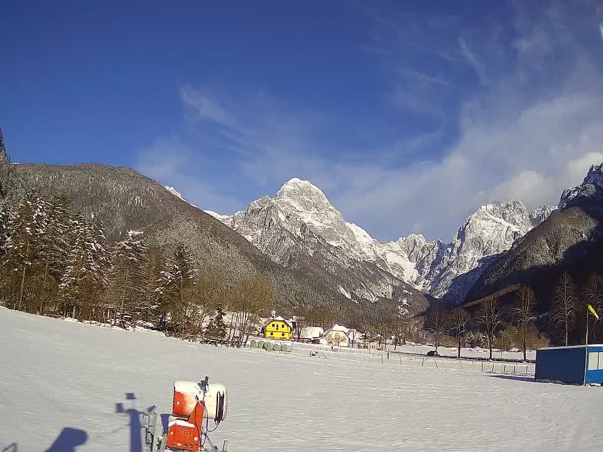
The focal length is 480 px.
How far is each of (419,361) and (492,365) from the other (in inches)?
424

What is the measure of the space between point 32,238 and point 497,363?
216ft

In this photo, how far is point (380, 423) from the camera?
19313mm

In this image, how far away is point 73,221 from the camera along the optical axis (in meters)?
65.7

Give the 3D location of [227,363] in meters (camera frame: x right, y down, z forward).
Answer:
(-6.25, 11.60, 40.19)

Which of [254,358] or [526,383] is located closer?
[526,383]

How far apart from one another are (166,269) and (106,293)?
970cm

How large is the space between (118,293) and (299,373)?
3654 cm

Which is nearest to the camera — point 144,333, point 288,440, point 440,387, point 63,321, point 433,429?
point 288,440

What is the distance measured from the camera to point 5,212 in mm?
65375

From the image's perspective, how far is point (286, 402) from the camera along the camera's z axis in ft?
76.8

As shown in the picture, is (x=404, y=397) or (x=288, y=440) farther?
(x=404, y=397)

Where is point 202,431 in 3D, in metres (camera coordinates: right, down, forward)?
(-3.09, 6.43, 14.95)

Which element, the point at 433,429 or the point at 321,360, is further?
the point at 321,360

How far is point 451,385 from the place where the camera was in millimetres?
38264

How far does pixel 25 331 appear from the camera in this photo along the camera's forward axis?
3241 centimetres

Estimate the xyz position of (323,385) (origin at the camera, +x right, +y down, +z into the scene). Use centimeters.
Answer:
(154, 1097, 3276)

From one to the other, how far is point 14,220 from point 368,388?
152 ft

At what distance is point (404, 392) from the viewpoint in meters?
31.4

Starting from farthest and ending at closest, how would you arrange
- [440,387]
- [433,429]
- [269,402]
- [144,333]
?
[144,333] → [440,387] → [269,402] → [433,429]

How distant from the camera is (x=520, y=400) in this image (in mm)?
28738

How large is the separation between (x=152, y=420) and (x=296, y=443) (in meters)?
5.42

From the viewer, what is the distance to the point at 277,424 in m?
17.6
